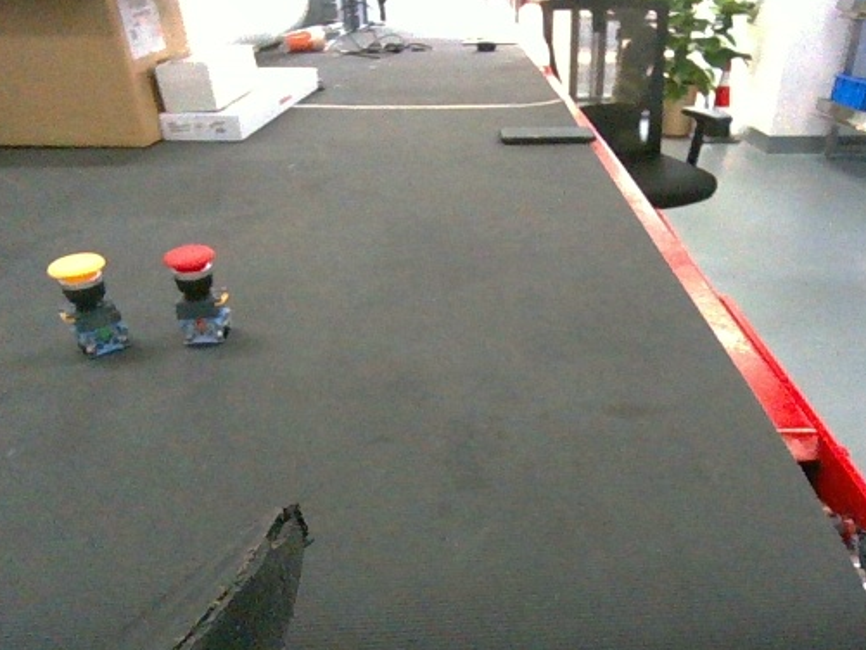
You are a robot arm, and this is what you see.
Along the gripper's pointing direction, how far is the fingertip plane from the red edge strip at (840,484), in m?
0.291

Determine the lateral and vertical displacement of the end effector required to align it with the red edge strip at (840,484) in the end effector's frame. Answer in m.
right: 0.203 and down: 0.230

